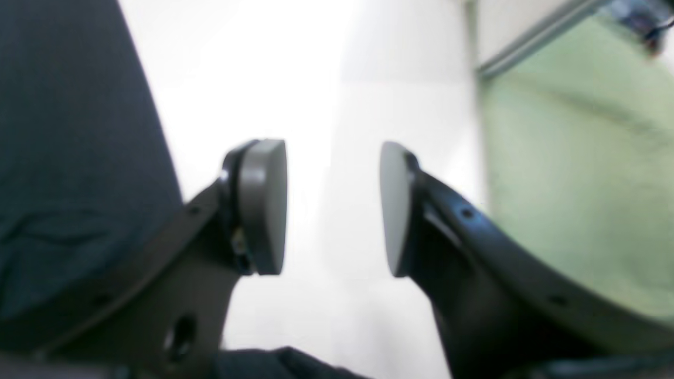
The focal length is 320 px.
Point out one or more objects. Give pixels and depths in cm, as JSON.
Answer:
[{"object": "green floor", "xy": [601, 184], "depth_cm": 35.8}, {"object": "shirt", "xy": [44, 155], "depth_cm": 17.4}]

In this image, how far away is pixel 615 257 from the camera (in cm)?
33.3

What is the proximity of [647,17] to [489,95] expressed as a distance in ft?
1.501

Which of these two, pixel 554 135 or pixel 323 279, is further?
pixel 554 135

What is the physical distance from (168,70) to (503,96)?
310 millimetres

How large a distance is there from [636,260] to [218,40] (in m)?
0.463

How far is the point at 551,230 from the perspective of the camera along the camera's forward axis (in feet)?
0.993

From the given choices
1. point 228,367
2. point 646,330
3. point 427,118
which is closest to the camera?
point 646,330

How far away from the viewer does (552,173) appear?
1.076 ft

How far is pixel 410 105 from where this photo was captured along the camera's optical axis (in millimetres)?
286

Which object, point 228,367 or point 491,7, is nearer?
point 228,367

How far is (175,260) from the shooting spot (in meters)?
0.067

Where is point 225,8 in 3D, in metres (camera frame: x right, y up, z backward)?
(-0.083, 0.135, -0.237)

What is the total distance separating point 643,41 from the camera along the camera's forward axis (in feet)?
1.677

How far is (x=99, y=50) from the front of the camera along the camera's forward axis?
19.7 centimetres

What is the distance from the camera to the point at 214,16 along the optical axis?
0.762 ft

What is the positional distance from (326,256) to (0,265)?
0.564ft

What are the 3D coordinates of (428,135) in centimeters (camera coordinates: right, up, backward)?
(8.1, 4.7, -28.5)
